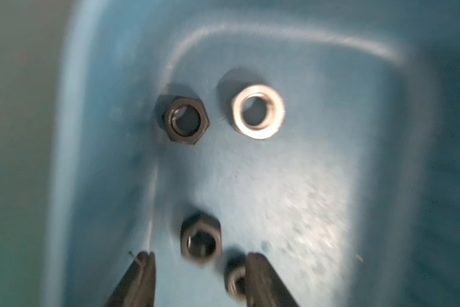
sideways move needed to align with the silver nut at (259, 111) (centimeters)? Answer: Should be 2.9 centimeters right.
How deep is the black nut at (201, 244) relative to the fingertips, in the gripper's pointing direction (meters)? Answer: Around 0.027 meters forward.
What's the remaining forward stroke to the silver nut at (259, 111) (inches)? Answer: Approximately 2.0 inches.
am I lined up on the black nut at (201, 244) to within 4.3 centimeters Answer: Yes
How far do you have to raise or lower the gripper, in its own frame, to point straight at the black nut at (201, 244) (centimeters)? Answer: You'd move 2.1 centimeters down.
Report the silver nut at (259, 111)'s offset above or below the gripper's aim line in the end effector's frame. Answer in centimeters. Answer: Go 3.8 centimeters up.
